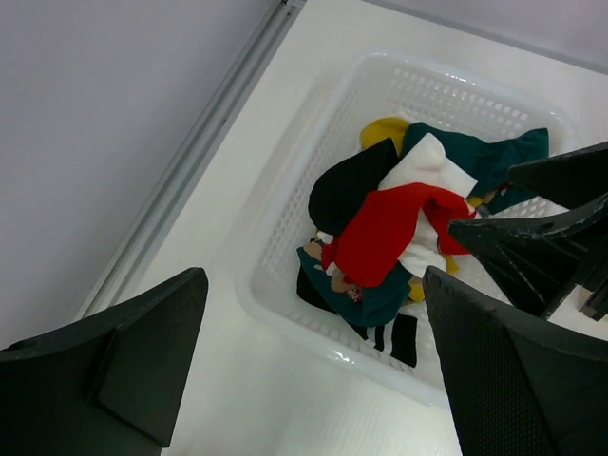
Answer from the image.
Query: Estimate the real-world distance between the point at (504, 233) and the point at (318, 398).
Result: 28.7cm
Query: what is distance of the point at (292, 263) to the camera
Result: 42.1cm
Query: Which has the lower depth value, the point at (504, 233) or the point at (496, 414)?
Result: the point at (496, 414)
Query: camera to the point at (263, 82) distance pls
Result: 55.6cm
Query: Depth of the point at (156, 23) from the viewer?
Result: 41.9cm
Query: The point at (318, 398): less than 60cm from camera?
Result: yes
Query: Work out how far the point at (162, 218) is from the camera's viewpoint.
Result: 49.2cm
